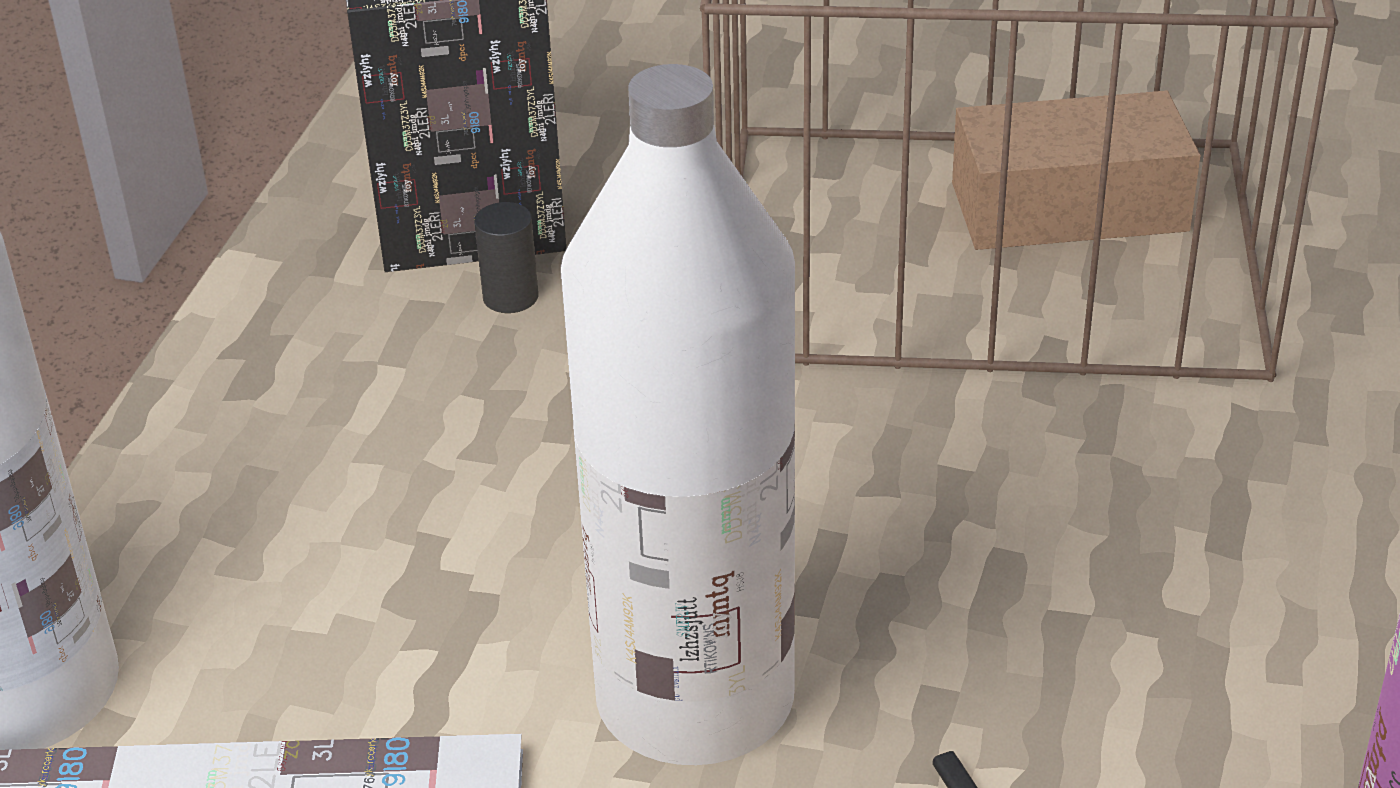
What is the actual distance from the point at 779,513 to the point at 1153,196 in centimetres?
42.7

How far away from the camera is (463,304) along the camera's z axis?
1.221m

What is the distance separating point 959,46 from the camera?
141.1cm

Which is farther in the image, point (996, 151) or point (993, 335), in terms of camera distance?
point (996, 151)

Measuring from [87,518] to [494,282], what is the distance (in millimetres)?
246

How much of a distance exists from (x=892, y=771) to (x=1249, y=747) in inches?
6.02

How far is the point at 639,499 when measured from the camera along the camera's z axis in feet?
2.867

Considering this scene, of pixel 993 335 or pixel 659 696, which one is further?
pixel 993 335

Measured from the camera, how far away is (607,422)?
0.858 metres

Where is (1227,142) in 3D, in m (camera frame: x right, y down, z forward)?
(0.305, -0.145, 1.312)

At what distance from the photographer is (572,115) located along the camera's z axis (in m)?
1.362

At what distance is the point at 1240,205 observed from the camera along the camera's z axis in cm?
126.4

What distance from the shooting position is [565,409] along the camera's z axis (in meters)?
1.151

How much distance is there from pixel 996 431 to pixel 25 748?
19.01 inches

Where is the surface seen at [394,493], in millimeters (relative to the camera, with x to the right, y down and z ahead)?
(-149, 49, 1106)

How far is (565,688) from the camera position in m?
1.003

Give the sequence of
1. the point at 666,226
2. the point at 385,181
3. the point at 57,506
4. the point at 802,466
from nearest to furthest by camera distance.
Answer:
the point at 666,226
the point at 57,506
the point at 802,466
the point at 385,181
